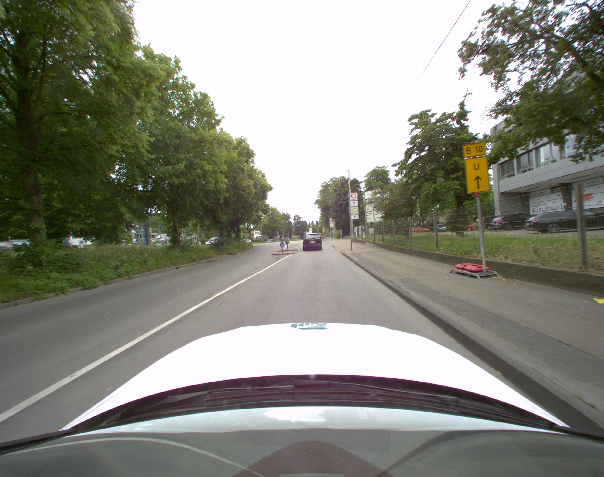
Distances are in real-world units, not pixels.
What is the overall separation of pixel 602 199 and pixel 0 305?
518 inches

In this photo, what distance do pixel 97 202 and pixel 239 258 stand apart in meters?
9.18

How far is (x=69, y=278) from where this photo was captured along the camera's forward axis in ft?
25.0

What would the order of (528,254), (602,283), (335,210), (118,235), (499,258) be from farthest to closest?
(335,210), (118,235), (499,258), (528,254), (602,283)

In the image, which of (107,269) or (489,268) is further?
(107,269)

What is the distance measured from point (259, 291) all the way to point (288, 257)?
32.0 ft

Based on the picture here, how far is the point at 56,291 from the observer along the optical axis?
6982mm

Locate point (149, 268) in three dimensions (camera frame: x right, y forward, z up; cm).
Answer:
(-776, 1119, -153)

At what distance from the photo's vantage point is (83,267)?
9140 mm

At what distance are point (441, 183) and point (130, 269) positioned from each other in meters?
15.9

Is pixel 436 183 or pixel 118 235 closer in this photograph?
pixel 436 183

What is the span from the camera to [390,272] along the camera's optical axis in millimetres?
7987

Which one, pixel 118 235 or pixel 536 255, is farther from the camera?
pixel 118 235

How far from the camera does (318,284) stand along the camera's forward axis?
23.3 feet

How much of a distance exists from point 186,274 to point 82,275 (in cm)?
349

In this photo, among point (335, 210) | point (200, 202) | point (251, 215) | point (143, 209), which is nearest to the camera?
point (143, 209)

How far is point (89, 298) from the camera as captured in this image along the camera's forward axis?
653cm

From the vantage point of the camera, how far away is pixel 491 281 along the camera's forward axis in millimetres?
5507

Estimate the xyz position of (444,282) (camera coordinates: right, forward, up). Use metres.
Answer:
(3.65, 5.97, -1.17)

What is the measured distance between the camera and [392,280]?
6795 mm

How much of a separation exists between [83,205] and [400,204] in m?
19.3

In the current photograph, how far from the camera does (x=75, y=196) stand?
1233 centimetres

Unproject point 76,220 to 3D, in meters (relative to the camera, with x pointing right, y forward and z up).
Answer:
(-19.78, 19.43, 1.37)
